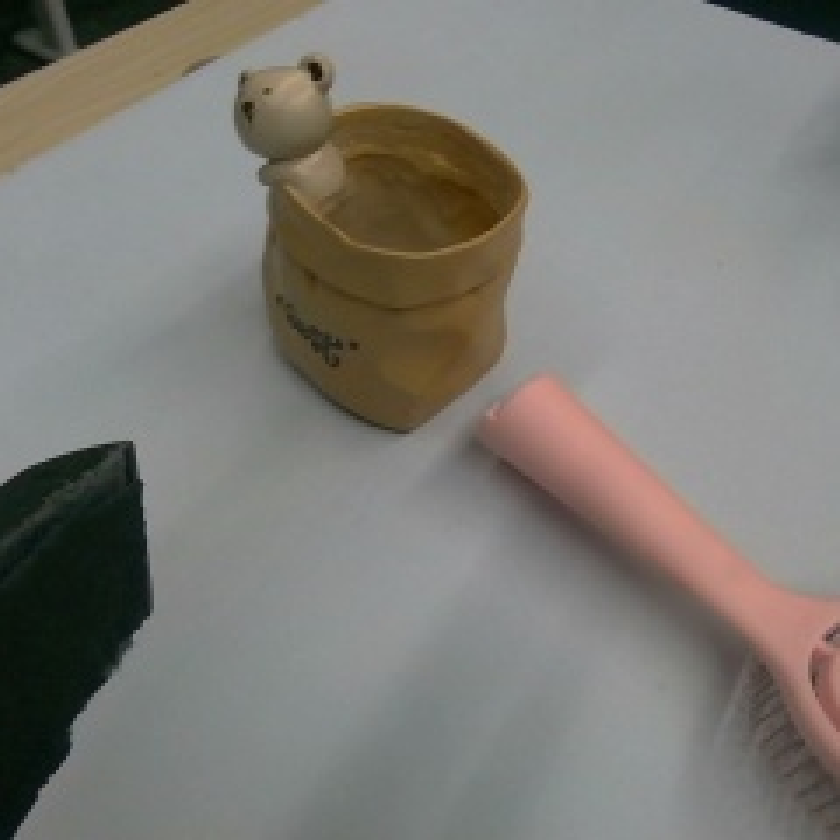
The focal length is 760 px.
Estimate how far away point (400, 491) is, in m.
0.247
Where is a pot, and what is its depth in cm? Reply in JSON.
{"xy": [397, 299], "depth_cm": 21.0}
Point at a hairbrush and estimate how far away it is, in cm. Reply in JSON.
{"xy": [757, 593], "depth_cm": 20.7}
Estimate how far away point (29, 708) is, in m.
0.065
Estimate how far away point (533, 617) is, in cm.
22.3
